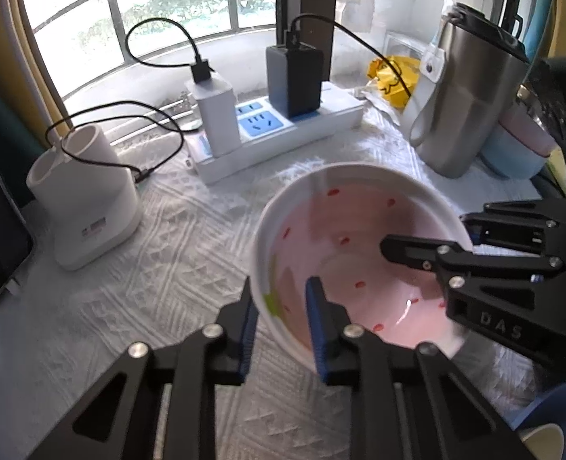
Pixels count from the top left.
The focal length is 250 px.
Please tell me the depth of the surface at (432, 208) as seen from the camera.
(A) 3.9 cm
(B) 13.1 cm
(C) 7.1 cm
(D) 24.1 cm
B

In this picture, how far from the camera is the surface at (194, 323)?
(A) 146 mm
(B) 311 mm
A

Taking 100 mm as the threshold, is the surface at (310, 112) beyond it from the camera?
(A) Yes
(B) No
A

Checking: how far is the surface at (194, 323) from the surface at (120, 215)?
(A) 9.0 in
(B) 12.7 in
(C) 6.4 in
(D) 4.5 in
D

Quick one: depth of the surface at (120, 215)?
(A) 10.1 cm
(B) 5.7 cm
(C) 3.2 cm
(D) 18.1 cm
D

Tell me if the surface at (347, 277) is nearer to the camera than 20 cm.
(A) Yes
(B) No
A

